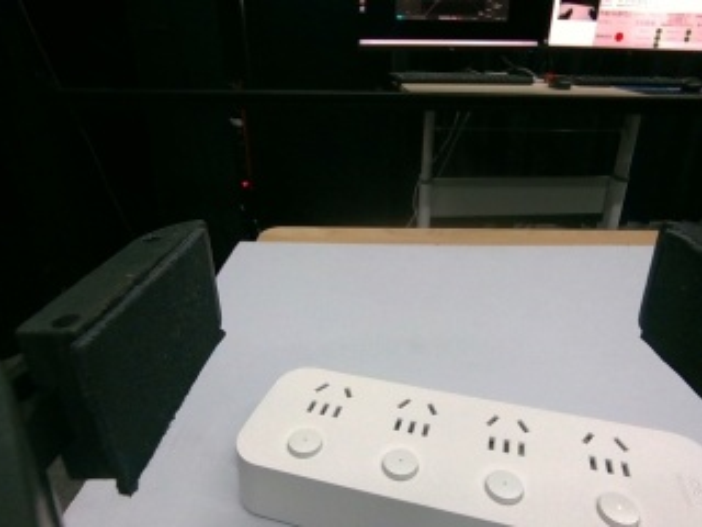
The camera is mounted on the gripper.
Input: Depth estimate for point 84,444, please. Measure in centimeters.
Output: 6.7 cm
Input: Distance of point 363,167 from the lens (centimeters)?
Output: 210.4 cm
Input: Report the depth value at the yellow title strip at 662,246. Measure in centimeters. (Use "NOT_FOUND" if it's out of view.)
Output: NOT_FOUND
